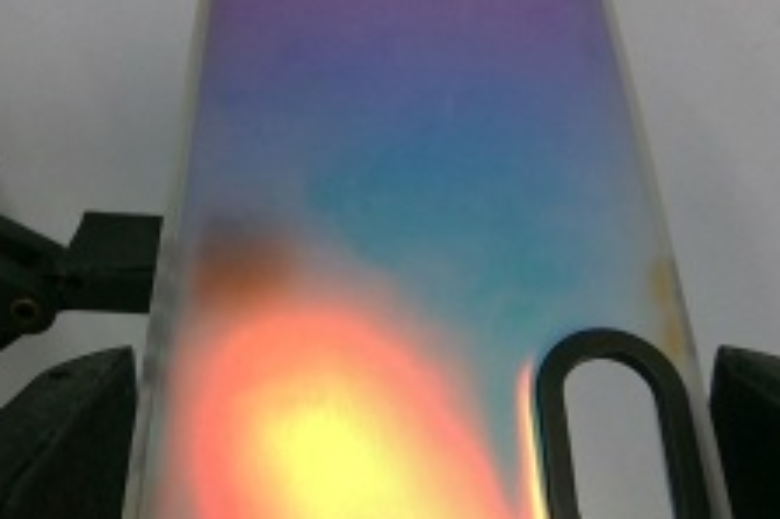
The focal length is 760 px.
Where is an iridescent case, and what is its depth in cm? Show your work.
Position in the image: (416, 252)
Opposite edges: (161, 276), (673, 276)
Span in the image = 673 - 161 = 512 px
Real span ≈ 6.1 cm
Distance from the camera = focal length * real span / span in the image = 760 * 6.1 / 512 = 9.1 cm
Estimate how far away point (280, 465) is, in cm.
8.1
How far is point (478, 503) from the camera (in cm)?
7.8
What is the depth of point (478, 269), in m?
0.091
